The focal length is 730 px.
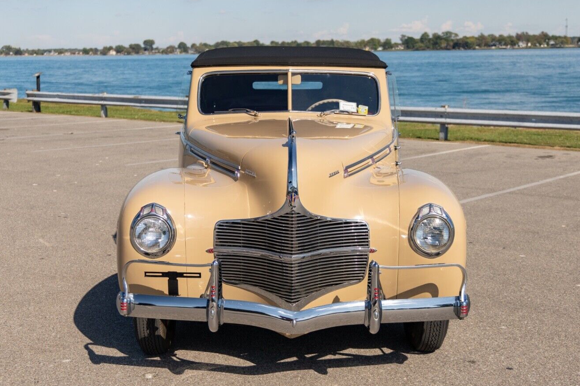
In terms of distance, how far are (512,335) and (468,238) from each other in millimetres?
2547

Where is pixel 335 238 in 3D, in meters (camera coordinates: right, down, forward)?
(0.25, 0.25, 4.01)

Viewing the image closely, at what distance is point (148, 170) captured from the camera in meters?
11.3

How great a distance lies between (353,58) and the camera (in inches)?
229

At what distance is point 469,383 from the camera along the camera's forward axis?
13.1ft

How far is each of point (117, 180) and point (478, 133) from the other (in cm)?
955

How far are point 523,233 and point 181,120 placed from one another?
12.0 feet

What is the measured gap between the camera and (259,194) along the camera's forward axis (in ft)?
13.5

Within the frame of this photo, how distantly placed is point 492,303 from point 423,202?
1.57 m

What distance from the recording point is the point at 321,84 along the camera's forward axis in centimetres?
567

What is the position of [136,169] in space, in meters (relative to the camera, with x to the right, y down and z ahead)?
(-2.42, -0.38, 11.50)

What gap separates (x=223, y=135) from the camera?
498 centimetres

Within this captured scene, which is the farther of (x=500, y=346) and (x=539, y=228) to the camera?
(x=539, y=228)

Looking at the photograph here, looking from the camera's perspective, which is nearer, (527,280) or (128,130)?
(527,280)

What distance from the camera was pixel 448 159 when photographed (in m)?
12.7

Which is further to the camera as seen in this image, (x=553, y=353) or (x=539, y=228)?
(x=539, y=228)

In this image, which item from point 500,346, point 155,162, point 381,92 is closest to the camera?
point 500,346

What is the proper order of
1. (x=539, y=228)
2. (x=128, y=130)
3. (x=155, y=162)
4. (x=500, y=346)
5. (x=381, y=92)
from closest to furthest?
(x=500, y=346) → (x=381, y=92) → (x=539, y=228) → (x=155, y=162) → (x=128, y=130)

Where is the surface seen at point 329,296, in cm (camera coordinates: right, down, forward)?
(22, 58, 405)

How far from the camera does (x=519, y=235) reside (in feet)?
24.1

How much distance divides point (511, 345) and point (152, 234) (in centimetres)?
231

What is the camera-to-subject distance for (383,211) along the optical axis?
4109mm

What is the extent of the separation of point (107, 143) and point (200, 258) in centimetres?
1168
